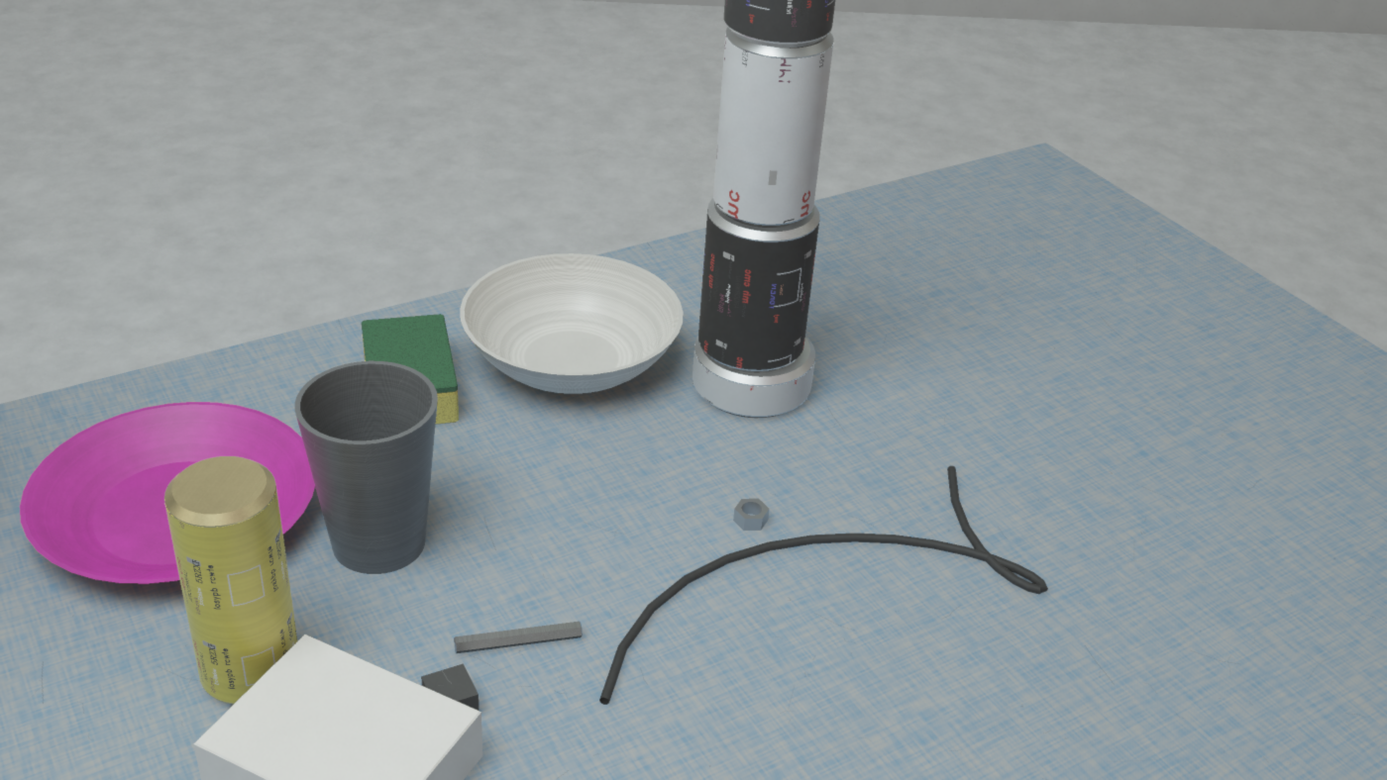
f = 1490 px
Judging by eye, the can at x=756, y=291 is 968 millimetres from the camera.
The point at x=552, y=295 appears at a camera distance of 1104 millimetres.
The camera is separated from the nut at x=754, y=510 by 943 millimetres.
The direct distance between the can at x=756, y=291 and the nut at x=754, y=510 works out to 143 millimetres.
Relative to the camera, the point at x=800, y=14 sits at a depth of 864 millimetres.
The point at x=575, y=181 and the point at x=397, y=513 sit about 1990 millimetres from each other.
